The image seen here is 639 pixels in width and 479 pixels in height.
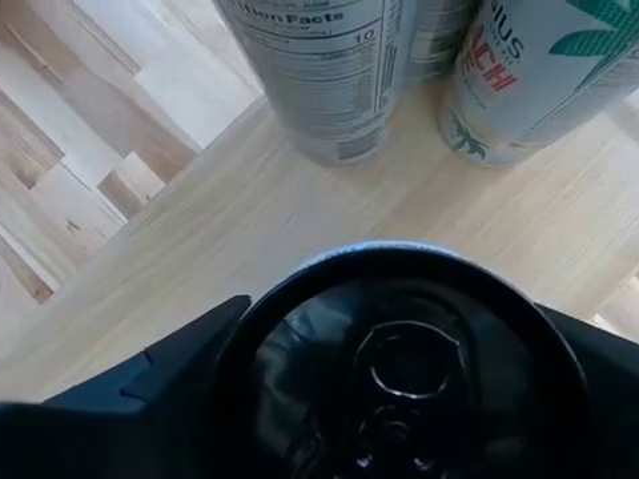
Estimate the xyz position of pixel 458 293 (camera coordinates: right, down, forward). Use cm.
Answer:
(2.4, 0.9, 7.2)

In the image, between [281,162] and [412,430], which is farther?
[281,162]

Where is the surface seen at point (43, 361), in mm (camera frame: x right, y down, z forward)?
(-139, 61, 226)

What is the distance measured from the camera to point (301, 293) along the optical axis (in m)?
0.077

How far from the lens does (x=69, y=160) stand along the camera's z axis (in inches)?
15.29

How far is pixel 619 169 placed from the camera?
0.205 meters

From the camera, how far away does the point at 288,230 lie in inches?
8.63

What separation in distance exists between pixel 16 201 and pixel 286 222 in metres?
0.300

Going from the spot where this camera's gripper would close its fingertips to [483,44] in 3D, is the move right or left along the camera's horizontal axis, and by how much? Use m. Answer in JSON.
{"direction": "right", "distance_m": 0.034}

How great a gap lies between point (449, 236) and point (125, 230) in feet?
0.538

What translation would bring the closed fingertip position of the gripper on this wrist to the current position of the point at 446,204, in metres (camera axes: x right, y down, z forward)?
(0.045, -0.036, 0.104)

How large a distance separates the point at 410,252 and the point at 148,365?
1.83 inches

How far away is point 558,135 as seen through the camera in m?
0.156

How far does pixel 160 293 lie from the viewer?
0.223m

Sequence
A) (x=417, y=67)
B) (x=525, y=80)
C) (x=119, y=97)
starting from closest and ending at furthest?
(x=525, y=80)
(x=417, y=67)
(x=119, y=97)

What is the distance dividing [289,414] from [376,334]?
0.020 m

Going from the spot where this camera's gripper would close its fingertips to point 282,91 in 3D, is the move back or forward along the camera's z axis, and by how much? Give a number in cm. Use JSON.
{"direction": "forward", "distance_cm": 2.8}

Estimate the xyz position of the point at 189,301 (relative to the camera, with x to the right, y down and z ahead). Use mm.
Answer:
(-65, 31, 222)

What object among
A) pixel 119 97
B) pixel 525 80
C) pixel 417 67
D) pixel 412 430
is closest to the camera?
pixel 412 430

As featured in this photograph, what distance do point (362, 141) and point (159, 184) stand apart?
0.822 ft

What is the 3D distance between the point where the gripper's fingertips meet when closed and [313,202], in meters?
0.119

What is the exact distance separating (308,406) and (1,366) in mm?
224

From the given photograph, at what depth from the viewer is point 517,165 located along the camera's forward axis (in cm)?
21.0

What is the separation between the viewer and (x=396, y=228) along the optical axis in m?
0.214

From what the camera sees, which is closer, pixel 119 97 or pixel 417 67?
pixel 417 67

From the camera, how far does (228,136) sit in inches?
8.84

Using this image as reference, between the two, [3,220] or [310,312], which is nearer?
[310,312]
